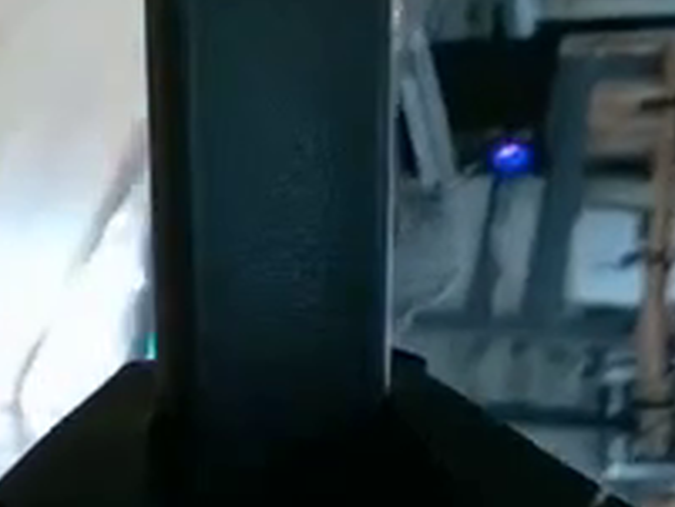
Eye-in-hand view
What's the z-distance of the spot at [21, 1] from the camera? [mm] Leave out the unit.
402
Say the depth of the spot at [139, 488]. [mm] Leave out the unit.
78
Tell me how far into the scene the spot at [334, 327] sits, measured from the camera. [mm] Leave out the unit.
90
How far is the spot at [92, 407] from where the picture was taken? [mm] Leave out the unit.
91
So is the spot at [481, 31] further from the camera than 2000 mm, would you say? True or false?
true
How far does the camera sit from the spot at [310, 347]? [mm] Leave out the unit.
89
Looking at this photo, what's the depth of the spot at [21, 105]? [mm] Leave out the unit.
405
